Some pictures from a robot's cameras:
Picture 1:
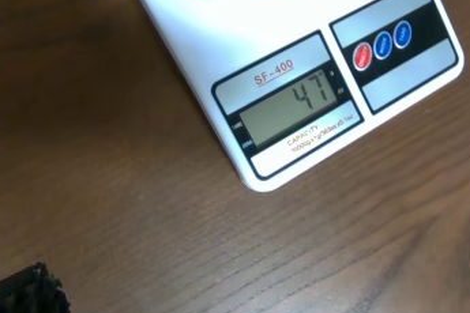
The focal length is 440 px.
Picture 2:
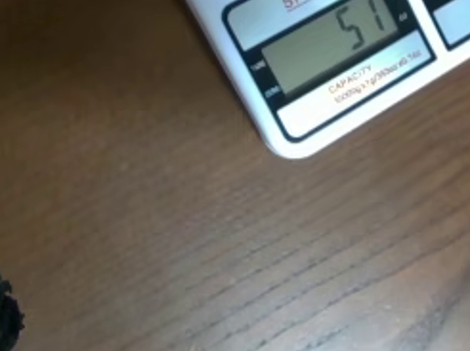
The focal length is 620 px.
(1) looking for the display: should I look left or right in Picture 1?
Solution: Right.
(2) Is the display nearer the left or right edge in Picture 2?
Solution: Right.
